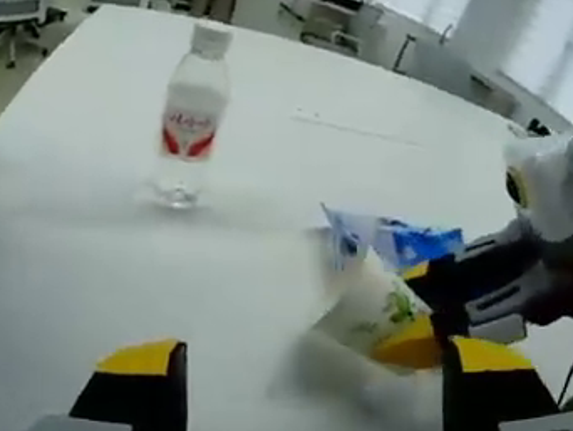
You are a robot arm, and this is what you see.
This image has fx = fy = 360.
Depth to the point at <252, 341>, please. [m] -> 0.273
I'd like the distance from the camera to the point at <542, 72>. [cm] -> 209.4
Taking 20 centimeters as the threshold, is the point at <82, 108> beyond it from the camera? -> yes
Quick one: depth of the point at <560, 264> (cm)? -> 15.6
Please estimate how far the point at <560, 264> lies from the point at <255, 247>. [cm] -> 26.8
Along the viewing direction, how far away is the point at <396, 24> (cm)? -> 355.5
